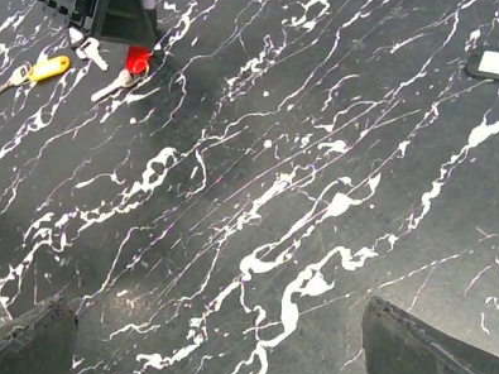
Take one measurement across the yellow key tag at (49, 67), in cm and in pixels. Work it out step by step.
Real size: about 4.8 cm
Edge pixels: (28, 75), (69, 61)
Size in the image = sqrt((69 - 28)^2 + (75 - 61)^2) = 43 px
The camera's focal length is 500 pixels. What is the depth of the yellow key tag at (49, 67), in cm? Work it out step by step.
Depth = focal length * real size / size in the image = 500 * 4.8 / 43 = 55.8 cm
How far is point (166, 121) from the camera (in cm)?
44.3
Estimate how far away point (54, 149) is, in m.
0.479
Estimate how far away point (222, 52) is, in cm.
44.8
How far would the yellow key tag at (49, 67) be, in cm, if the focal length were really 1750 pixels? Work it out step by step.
Depth = focal length * real size / size in the image = 1750 * 4.8 / 43 = 195.3 cm
